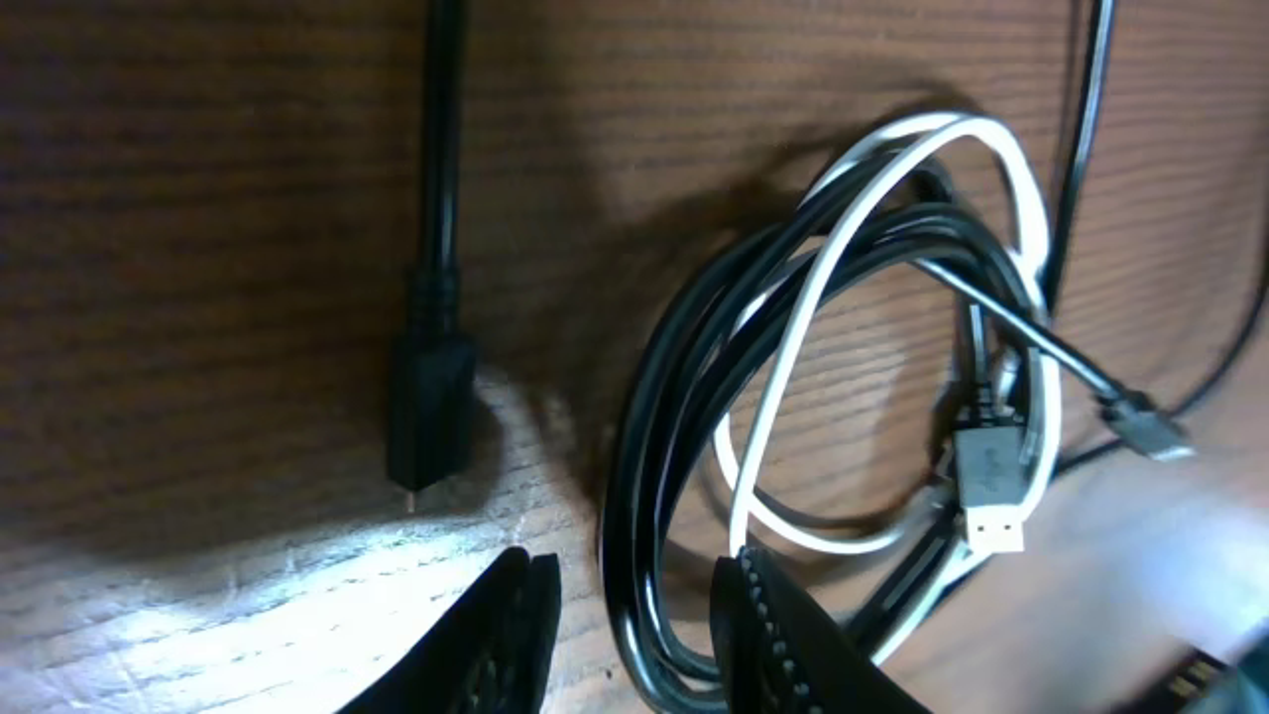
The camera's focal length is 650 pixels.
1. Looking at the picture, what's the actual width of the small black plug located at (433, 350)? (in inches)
0.4 inches
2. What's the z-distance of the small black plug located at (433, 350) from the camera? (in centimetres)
8.6 centimetres
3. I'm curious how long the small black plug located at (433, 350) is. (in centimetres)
2.9 centimetres
